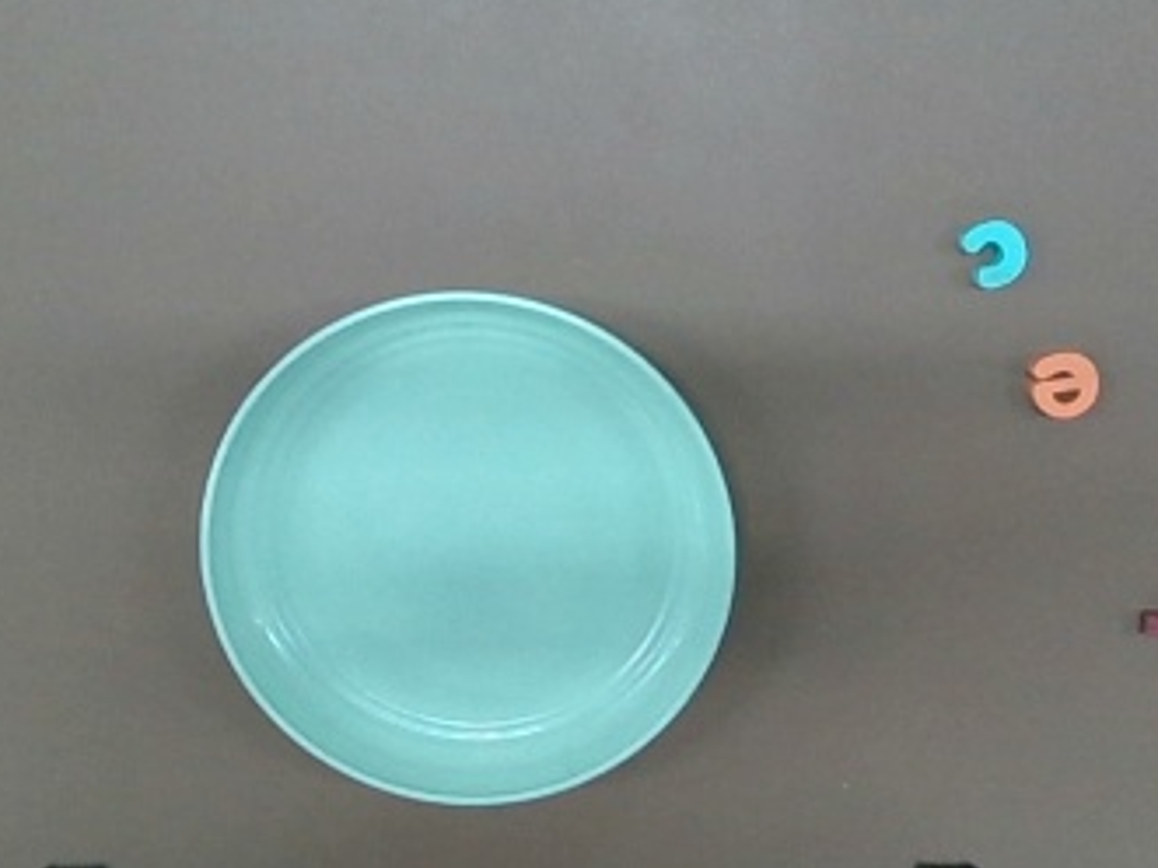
Query: Quick check: width of the blue plate @ (470, 551), in centimetres? Tell me briefly.
Result: Approximately 19.6 centimetres.
Query: What's the range from the camera to the blue plate @ (470, 551), in centimetres? Tell me briefly.
Result: Roughly 52.3 centimetres.
